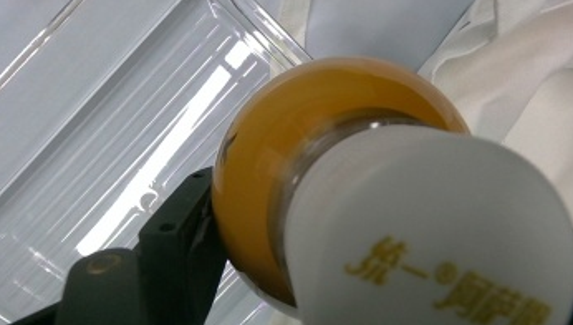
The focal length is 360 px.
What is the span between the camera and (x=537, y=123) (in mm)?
256

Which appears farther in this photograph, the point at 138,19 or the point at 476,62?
the point at 138,19

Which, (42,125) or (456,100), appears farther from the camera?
(42,125)

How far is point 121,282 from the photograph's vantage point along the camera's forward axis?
0.066m

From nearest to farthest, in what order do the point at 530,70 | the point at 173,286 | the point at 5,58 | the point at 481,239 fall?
1. the point at 481,239
2. the point at 173,286
3. the point at 530,70
4. the point at 5,58

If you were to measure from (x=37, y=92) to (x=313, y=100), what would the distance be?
0.226m

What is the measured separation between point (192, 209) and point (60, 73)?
0.201m

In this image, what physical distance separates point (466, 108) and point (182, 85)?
0.563 ft

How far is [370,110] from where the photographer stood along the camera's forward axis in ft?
0.253

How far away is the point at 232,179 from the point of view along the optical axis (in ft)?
0.267

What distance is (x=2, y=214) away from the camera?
0.794 ft

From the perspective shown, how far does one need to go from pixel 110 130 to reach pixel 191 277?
0.632ft

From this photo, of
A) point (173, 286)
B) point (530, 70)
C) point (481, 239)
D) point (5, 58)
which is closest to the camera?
point (481, 239)

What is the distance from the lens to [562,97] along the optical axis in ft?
0.832

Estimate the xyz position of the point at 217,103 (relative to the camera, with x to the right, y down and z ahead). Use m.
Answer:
(-0.045, -0.039, 0.242)

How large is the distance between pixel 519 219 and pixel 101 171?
9.75 inches

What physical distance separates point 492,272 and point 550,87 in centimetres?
27.1

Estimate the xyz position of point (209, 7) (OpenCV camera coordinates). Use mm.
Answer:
(-49, -99, 233)

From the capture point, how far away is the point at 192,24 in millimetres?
234

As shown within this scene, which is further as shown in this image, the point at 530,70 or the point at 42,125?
the point at 42,125

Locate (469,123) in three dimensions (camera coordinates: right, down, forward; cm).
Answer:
(9.4, -2.0, 17.9)

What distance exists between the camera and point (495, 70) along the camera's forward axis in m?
0.185

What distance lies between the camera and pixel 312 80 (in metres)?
0.081
